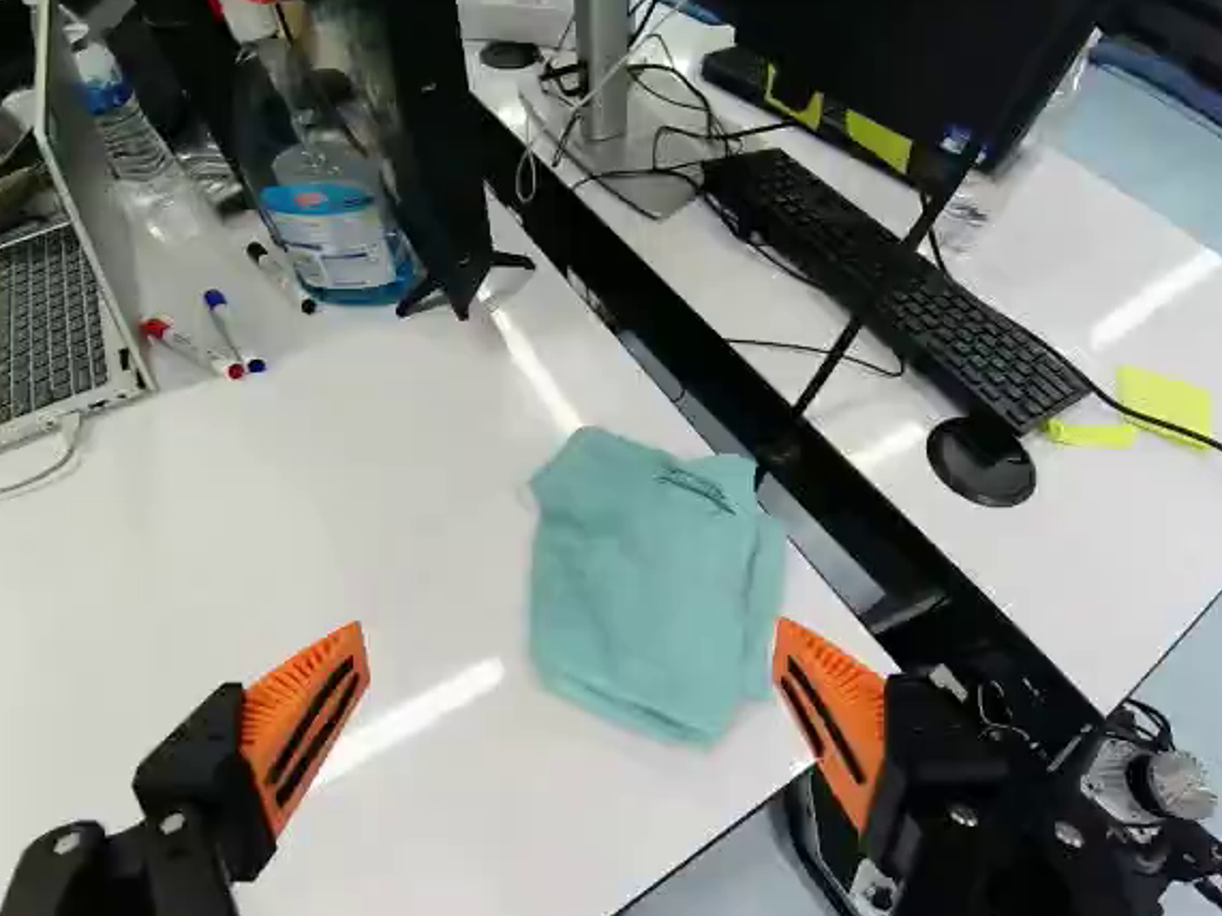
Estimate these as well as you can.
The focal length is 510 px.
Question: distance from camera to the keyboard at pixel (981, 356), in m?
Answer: Roughly 0.457 meters

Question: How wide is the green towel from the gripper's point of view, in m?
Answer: Roughly 0.179 meters

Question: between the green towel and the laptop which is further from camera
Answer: The laptop

